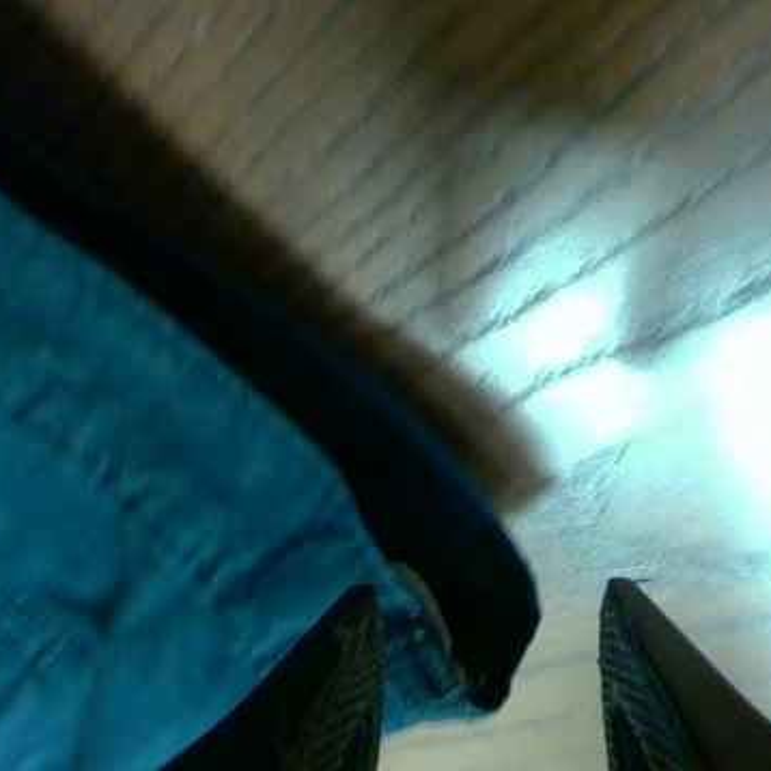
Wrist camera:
The lateral correction needed for the navy garment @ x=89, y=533 is to the left.
